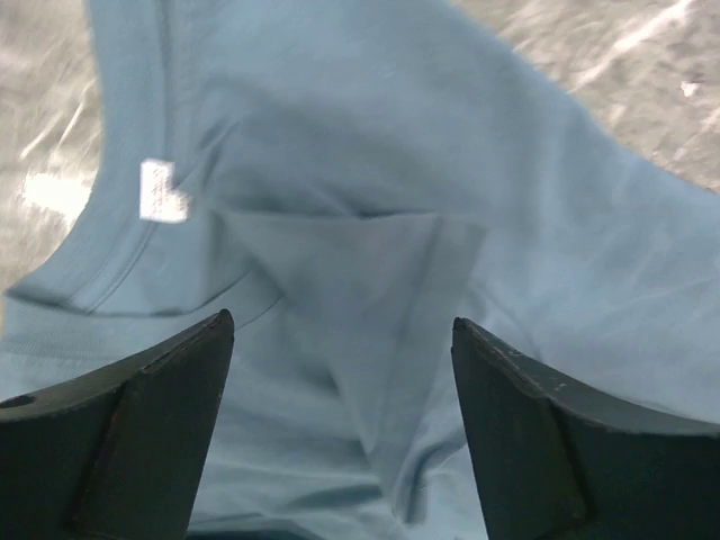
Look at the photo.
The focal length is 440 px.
**In the photo, does the small white tag sit to the right or to the left of the fingertips?**
left

**Relative to the small white tag, which way is the cloth @ (390,180) in the photo: right or left?**
right

**Does a forward move of 10 centimeters take the gripper's fingertips past the small white tag?**
Yes

